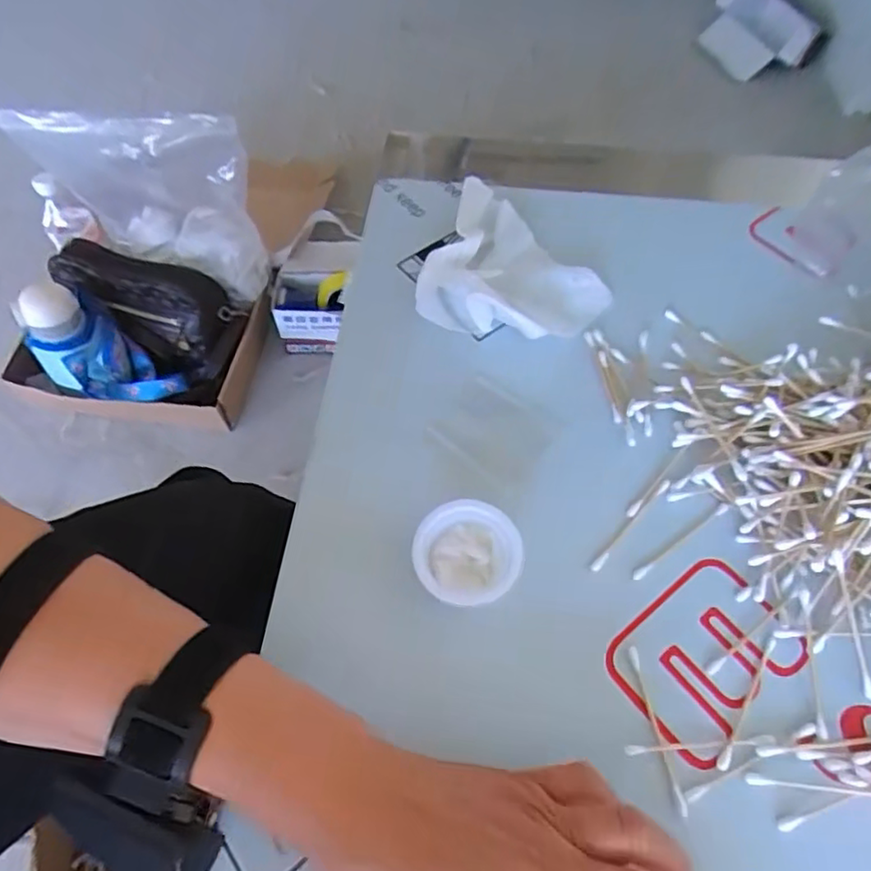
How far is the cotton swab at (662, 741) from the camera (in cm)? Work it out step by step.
Edge pixels: (629, 662), (687, 806)
Real span ~ 7.5 cm
Span in pixels = sqrt((687 - 629)**2 + (806 - 662)**2) = 155 px
Focal length ~ 620 px
Depth = focal length * real span / span in pixels = 620 * 7.5 / 155 = 30.0 cm
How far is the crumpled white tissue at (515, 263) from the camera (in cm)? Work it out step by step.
Edge pixels: (459, 194), (611, 304)
Real span ~ 13.0 cm
Span in pixels = sqrt((611 - 459)**2 + (304 - 194)**2) = 188 px
Depth = focal length * real span / span in pixels = 620 * 13.0 / 188 = 42.9 cm
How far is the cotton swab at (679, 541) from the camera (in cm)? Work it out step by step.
Edge pixels: (632, 577), (724, 504)
Real span ~ 6.5 cm
Span in pixels = sqrt((724 - 632)**2 + (577 - 504)**2) = 117 px
Depth = focal length * real span / span in pixels = 620 * 6.5 / 117 = 34.4 cm
